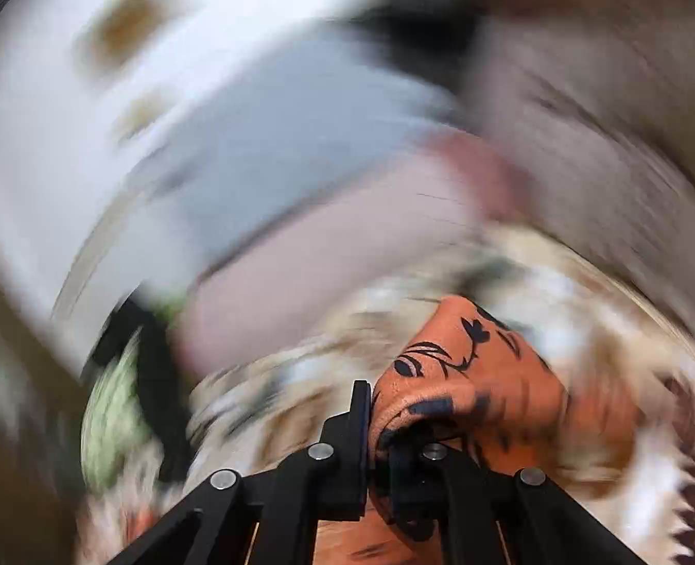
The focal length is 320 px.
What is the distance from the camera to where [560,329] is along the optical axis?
0.258 m

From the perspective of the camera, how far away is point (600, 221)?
0.271 meters

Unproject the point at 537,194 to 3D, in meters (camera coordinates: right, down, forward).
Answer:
(0.271, -0.133, 0.388)

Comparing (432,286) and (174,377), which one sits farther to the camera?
(174,377)

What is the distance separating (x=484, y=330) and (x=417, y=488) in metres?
0.077

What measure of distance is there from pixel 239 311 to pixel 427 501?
1.906ft

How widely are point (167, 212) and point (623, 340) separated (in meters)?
0.845

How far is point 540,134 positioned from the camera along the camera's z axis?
0.340m

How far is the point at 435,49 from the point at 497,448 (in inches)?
26.17

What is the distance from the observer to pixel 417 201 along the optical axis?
0.481 m

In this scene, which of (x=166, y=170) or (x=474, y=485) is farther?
(x=166, y=170)

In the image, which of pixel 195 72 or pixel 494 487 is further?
pixel 195 72

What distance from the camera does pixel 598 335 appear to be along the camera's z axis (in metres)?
0.209

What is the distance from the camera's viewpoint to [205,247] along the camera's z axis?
673 mm

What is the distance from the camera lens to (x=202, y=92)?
56.7 cm

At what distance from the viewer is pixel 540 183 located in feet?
1.221

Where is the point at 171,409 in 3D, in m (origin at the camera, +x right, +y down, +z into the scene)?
(-0.379, 0.258, 0.557)
